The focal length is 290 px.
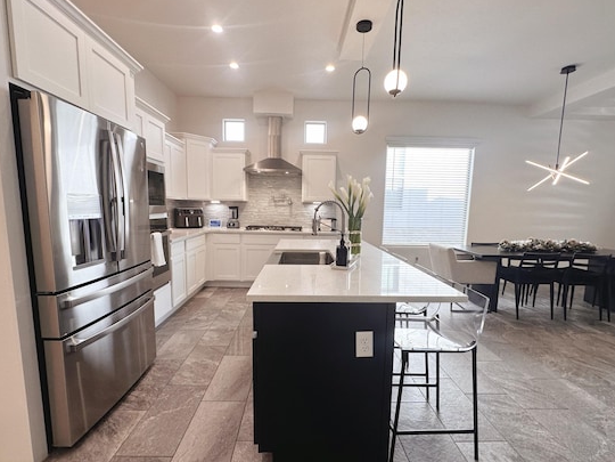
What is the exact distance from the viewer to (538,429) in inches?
71.0

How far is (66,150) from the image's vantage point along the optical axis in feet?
4.97

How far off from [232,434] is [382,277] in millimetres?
1298

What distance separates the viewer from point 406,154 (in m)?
5.30

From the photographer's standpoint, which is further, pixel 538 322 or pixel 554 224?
pixel 554 224

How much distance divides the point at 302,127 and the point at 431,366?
417 centimetres

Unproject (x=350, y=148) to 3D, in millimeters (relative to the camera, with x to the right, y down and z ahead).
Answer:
(751, -1432, 5210)

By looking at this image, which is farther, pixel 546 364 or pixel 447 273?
pixel 447 273

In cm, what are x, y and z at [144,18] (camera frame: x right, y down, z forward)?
(-159, -205, 290)

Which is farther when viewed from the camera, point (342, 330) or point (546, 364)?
point (546, 364)

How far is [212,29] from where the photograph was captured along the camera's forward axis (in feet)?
9.97

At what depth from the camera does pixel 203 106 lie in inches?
200

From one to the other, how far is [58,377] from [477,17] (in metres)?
4.20

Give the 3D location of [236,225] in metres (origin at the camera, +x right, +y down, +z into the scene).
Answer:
(-1.26, -0.09, 5.13)

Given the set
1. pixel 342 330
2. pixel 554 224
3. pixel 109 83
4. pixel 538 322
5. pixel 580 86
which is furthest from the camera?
pixel 554 224

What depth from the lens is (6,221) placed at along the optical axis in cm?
133

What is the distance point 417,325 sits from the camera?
2.33 metres

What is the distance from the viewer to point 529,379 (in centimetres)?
236

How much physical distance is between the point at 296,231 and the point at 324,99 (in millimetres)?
2290

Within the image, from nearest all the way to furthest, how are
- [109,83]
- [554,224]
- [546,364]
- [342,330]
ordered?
1. [342,330]
2. [109,83]
3. [546,364]
4. [554,224]

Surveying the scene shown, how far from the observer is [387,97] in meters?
4.95

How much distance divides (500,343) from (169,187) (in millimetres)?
4516

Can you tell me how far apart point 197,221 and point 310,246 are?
2.79 m
